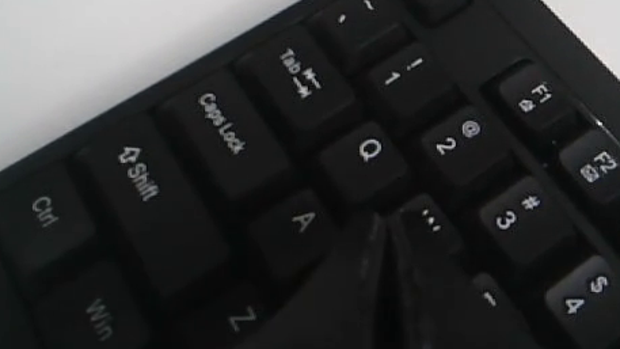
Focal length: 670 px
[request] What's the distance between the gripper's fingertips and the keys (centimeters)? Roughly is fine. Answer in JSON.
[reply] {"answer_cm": 5}
